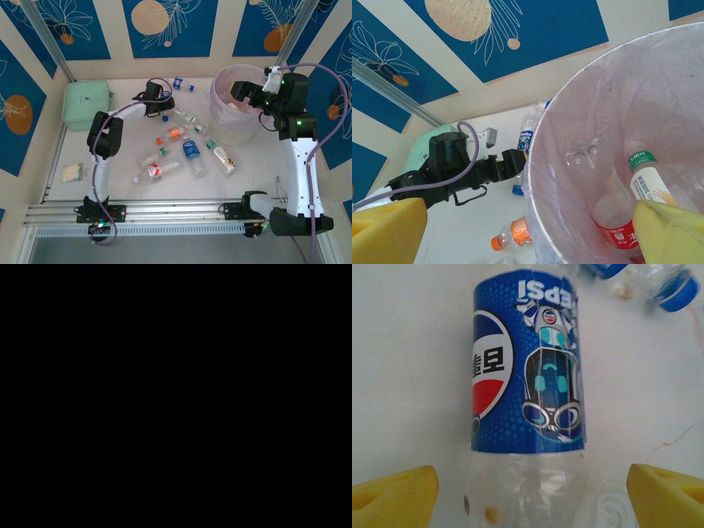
Operator: If I'm looking through this camera, how far away is the spot at pixel [616, 287] in millimeters? Just the number.
Robot: 195
Operator: What's the straight distance from the blue Pepsi label at [526, 363] over to the spot at pixel [655, 295] in millimeters? Just the number.
Robot: 172
Operator: Depth estimate for the blue Pepsi label at [526, 363], please. Answer in millimeters. Just the number.
Robot: 84
Operator: Compute the norm of the vector from the spot at pixel [591, 476] to the spot at pixel [591, 516]. Answer in millimeters. Just the number.
Robot: 27
Operator: Give me the range from the camera to the spot at pixel [591, 516]. Answer in millimeters. Just the number.
Robot: 149
